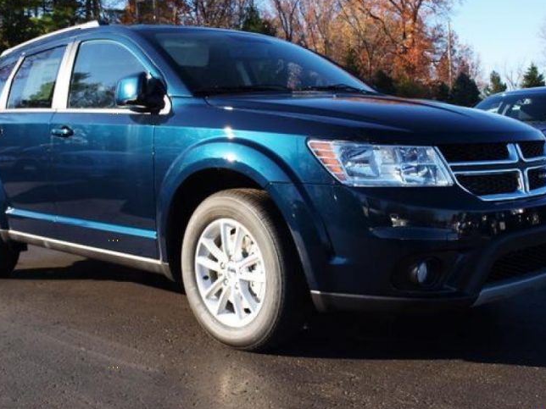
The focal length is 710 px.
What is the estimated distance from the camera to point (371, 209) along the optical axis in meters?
3.27

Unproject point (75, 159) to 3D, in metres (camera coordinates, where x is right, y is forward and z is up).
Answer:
(-1.30, 4.66, 0.30)

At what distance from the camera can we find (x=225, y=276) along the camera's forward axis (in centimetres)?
384

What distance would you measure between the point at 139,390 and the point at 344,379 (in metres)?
0.98

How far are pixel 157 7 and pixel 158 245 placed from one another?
1021 inches

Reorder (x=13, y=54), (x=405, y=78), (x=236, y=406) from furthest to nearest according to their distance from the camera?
(x=405, y=78) → (x=13, y=54) → (x=236, y=406)

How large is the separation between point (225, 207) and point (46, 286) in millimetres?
2420

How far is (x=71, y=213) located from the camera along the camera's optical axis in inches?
189

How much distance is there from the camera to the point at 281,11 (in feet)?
142

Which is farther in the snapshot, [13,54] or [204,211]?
[13,54]

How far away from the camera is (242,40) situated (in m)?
4.87

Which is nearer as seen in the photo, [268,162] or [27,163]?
[268,162]

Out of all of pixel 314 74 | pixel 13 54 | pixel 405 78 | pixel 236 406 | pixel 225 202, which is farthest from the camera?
pixel 405 78

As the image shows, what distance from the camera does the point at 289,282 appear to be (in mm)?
3504

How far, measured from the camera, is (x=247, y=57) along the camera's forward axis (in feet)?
15.4

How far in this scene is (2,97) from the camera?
5738mm

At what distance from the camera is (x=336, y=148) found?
11.0 ft

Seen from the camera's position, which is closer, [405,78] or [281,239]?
[281,239]

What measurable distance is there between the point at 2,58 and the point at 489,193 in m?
4.49

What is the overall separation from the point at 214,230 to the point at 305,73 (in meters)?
1.50

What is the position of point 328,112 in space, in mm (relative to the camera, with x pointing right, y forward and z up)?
(285, 3616, 475)

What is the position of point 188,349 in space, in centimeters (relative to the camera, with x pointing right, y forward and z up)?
(-47, 391, -80)

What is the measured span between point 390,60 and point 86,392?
4587cm
